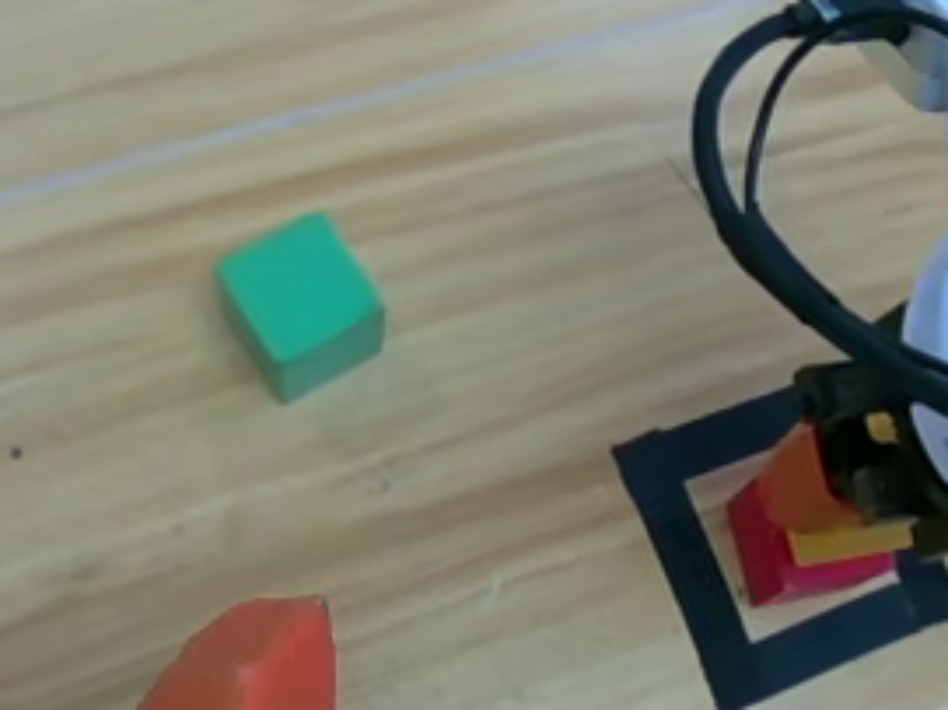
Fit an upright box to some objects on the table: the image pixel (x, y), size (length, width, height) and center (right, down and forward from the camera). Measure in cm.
- green cube: [299, 299]; [4.4, 4.4, 4.1]; [-5.7, -1.2, 47.7] cm

